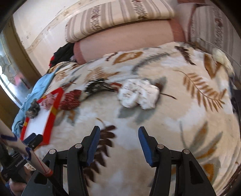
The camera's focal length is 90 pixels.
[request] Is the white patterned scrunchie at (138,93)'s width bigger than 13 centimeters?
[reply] no
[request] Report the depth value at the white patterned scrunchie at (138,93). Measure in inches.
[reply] 7.6 inches
